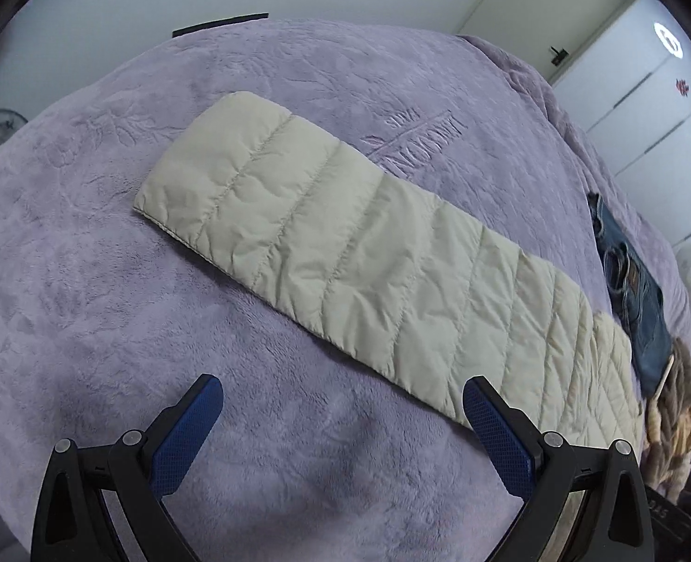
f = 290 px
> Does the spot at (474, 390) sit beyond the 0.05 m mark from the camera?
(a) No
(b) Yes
(b)
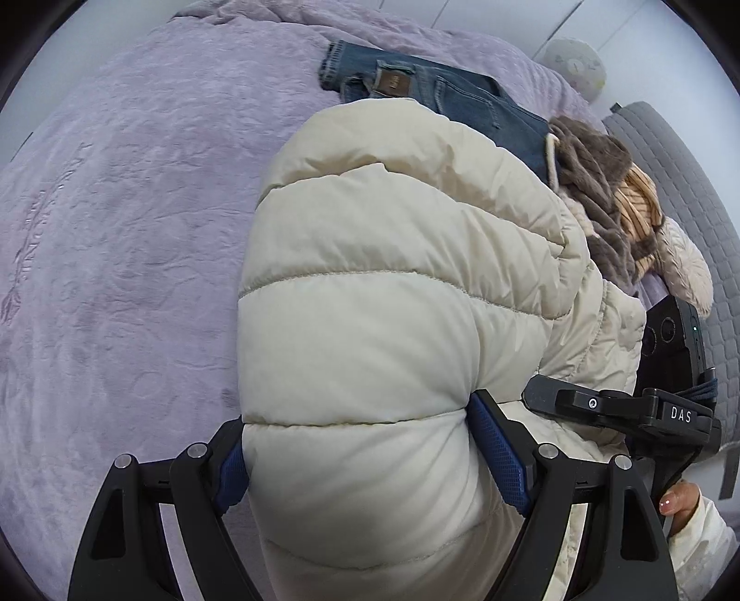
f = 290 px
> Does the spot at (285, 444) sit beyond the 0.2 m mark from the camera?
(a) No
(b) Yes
(a)
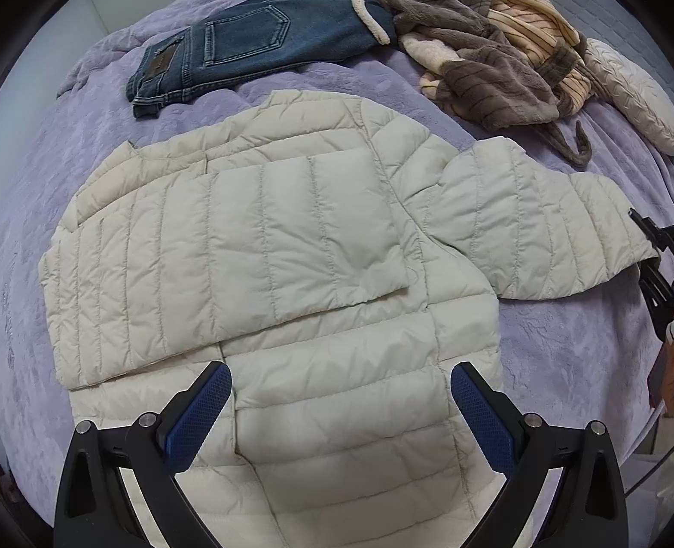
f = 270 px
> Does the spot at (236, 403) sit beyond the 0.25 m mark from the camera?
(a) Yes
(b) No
(b)
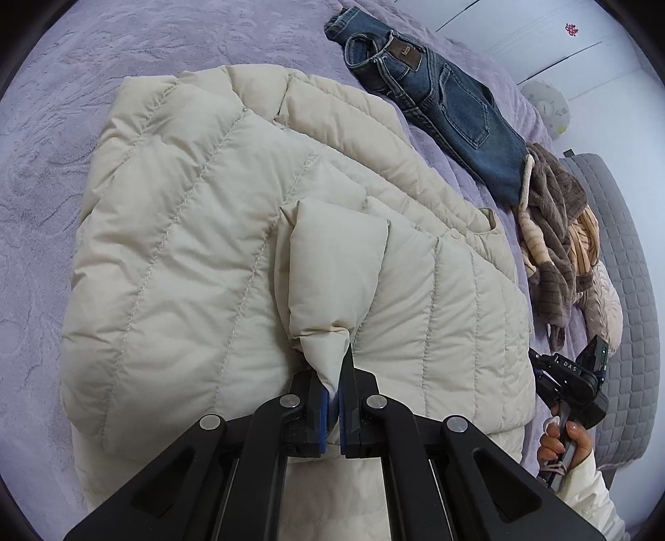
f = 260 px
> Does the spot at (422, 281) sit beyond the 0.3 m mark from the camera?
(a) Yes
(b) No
(b)
